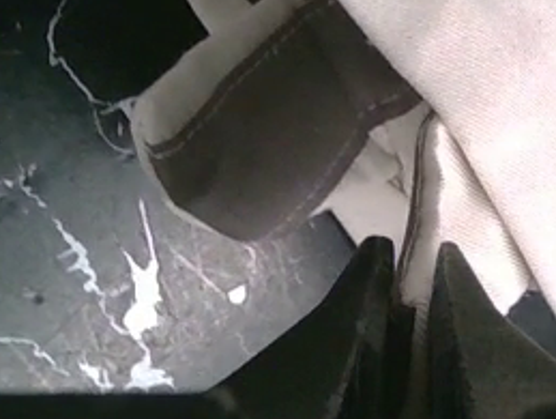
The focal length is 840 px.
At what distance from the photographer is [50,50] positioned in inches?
7.75

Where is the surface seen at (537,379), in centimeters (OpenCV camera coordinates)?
(2.6, 1.7, 8.3)

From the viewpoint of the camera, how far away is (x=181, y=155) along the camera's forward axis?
162mm

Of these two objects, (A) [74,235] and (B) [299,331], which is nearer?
(B) [299,331]

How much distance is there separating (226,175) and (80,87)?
5.1 cm

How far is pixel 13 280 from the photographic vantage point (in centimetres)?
20.6

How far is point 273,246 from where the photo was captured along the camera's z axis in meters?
0.237

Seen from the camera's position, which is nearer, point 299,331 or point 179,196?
point 299,331

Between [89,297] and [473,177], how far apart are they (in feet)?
0.344

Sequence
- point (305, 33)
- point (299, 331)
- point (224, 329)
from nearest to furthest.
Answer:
point (299, 331)
point (305, 33)
point (224, 329)

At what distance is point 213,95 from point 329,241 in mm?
83

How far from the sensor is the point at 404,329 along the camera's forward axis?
0.121m

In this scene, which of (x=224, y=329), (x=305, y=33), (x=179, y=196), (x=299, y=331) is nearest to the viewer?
(x=299, y=331)

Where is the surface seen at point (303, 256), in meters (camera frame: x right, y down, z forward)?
(0.008, 0.013, 0.242)

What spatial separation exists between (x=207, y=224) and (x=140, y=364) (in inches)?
2.77

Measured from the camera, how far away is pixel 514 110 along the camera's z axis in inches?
6.00

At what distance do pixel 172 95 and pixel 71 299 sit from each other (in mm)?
70

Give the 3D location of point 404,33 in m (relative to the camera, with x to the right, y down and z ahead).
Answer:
(0.022, -0.030, 0.143)

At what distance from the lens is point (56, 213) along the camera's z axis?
0.206 meters

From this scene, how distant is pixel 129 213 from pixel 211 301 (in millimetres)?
34

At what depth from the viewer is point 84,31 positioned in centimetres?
19.9

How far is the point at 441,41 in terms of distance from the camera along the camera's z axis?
0.472 ft
